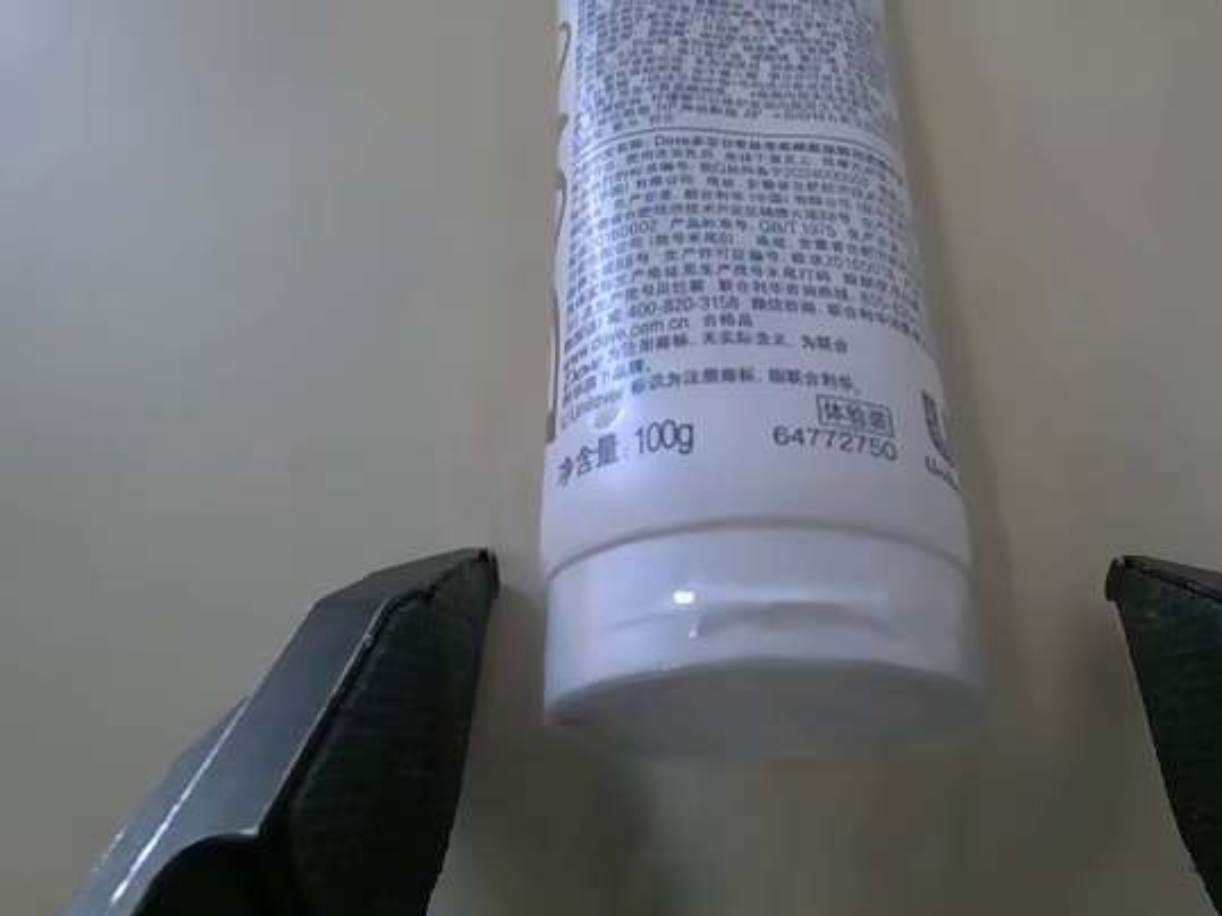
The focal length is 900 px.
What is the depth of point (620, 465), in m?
0.087
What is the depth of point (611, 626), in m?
0.082
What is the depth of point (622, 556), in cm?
8.3
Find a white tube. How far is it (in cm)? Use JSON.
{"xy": [758, 556], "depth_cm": 8.0}
